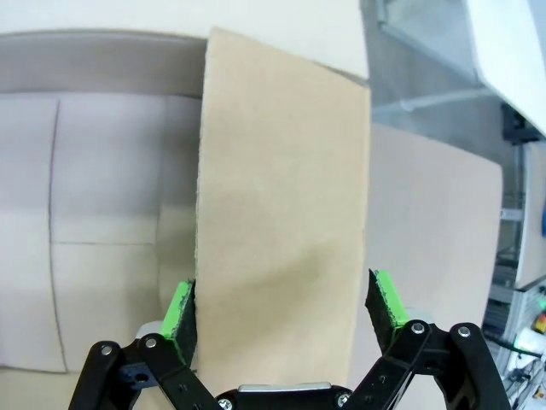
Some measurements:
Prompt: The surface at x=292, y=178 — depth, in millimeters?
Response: around 158 mm

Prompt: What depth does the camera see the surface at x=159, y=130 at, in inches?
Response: around 9.1 in

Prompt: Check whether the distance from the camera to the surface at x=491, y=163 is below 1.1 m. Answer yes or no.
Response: yes

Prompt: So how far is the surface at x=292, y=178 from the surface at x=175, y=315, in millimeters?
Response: around 87 mm

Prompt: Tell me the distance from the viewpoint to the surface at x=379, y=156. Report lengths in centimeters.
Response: around 34.5 cm

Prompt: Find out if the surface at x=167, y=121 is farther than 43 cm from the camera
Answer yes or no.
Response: no

